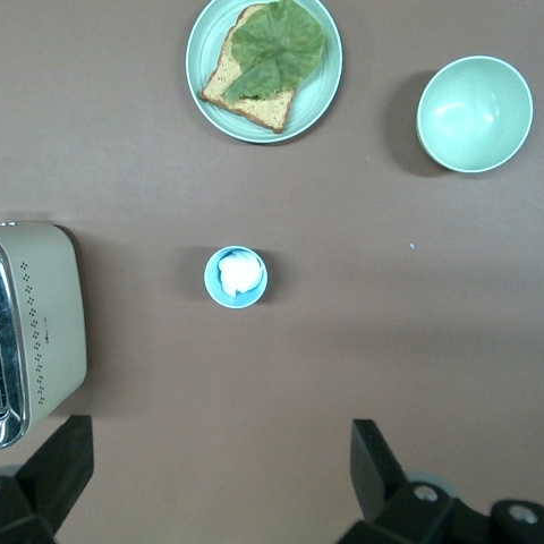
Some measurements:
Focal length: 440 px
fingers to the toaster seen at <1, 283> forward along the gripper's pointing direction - 30 cm
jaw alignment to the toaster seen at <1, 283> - left 25 cm, up 3 cm
